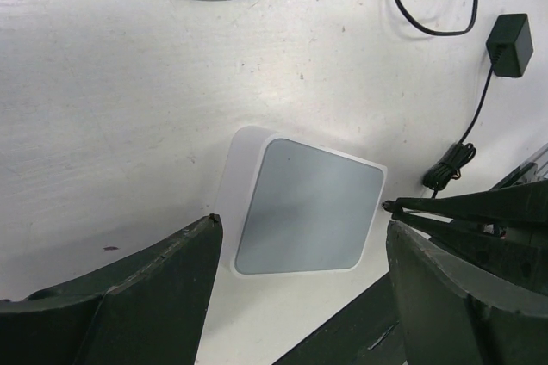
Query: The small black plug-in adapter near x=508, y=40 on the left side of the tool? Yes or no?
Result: No.
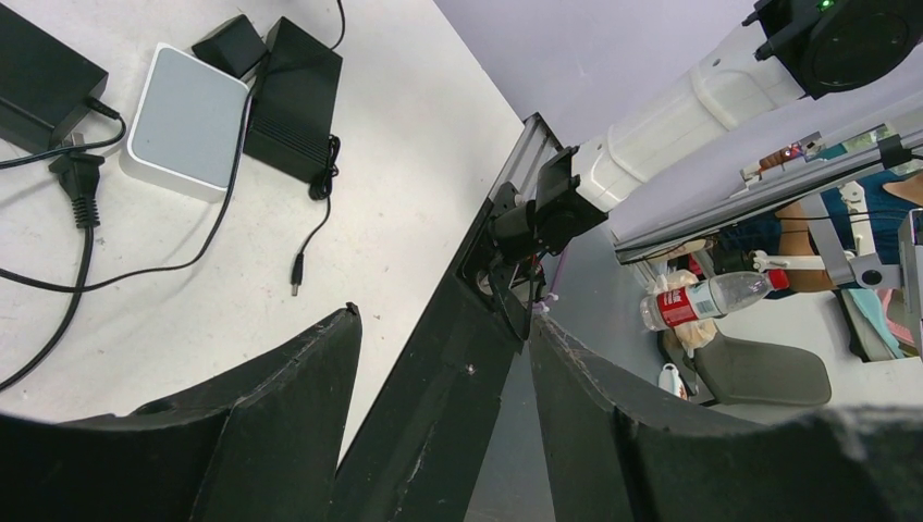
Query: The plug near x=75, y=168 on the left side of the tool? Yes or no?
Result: Yes.
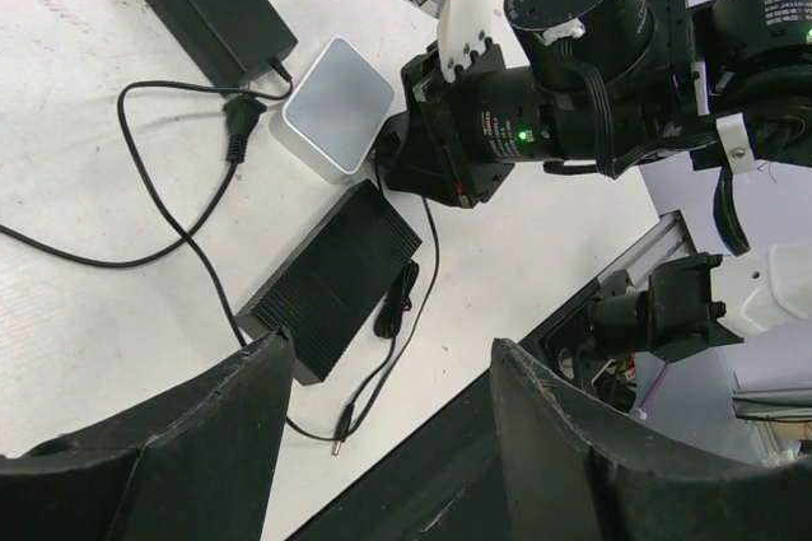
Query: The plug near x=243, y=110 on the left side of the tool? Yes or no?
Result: Yes.
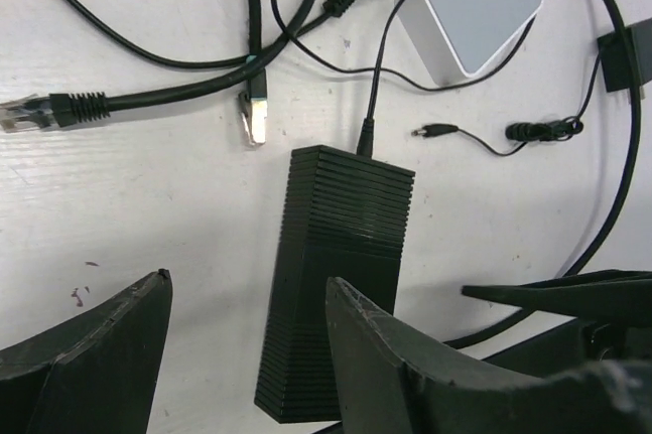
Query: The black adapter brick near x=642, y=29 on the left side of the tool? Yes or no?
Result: No.
